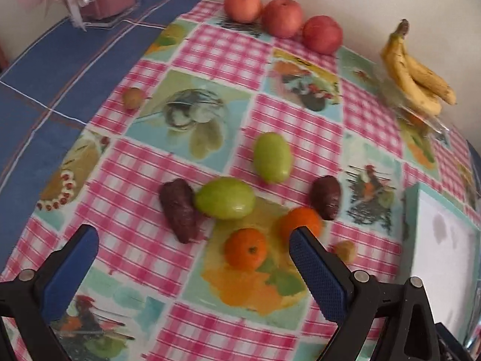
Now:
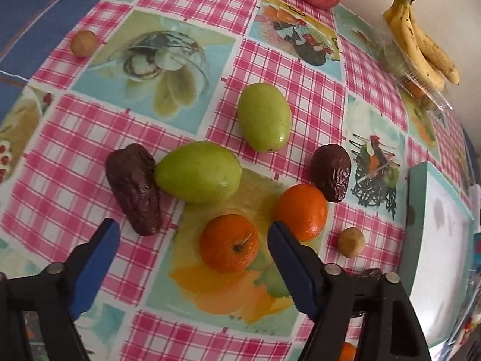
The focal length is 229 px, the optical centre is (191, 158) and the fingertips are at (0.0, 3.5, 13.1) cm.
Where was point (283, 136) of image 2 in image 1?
[286, 173]
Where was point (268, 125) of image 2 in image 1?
[276, 165]
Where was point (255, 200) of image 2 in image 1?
[266, 219]
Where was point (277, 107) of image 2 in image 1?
[282, 151]
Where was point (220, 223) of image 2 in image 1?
[239, 234]
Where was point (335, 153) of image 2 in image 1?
[327, 182]
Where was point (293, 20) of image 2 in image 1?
[299, 71]
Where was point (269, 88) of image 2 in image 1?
[277, 136]
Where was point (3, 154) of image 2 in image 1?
[67, 181]
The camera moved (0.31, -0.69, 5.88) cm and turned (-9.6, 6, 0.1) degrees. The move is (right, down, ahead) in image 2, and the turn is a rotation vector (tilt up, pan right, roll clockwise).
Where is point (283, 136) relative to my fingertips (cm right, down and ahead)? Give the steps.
Same point in image 1: (286, 173)
Lens distortion: too large to triangulate
Depth by eye ≈ 14.2 cm
Right of the camera ≈ 6.0 cm
Down from the camera ≈ -1.5 cm
From the fingertips = (right, down, depth) - fingertips = (6.0, -1.5, 14.2) - (0.0, 3.5, 13.1) = (6.0, -5.0, 1.1) cm
Between the fingers? no
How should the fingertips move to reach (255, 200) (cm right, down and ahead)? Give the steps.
Same point in image 1: (266, 219)
Lens distortion: too large to triangulate
Depth by eye ≈ 15.5 cm
Right of the camera ≈ 4.5 cm
Down from the camera ≈ 2.9 cm
From the fingertips = (right, down, depth) - fingertips = (4.5, 2.9, 15.5) - (0.0, 3.5, 13.1) = (4.5, -0.6, 2.4) cm
Between the fingers? no
